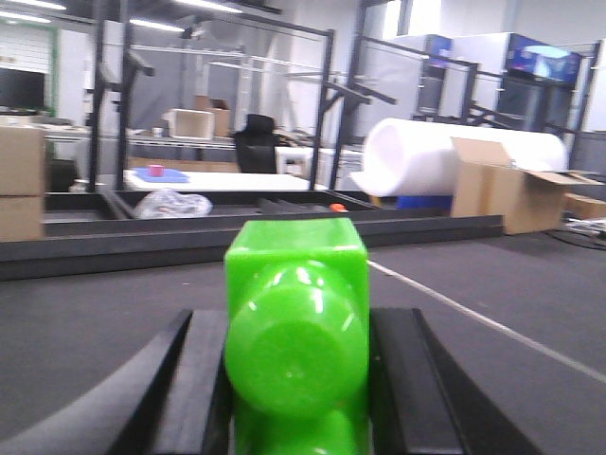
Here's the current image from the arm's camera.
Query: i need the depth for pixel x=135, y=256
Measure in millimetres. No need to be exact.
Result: ~1012 mm
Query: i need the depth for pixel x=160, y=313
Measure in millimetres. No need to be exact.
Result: ~822 mm
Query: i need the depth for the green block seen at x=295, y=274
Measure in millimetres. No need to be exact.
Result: ~102 mm
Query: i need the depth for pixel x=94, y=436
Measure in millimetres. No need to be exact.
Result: ~74 mm
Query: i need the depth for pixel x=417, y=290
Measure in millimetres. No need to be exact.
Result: ~1069 mm
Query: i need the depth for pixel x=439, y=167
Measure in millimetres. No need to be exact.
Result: ~1785 mm
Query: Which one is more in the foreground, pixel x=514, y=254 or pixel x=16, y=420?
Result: Pixel x=16, y=420
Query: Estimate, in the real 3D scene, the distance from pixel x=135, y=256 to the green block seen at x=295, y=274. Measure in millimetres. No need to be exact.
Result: ~974 mm
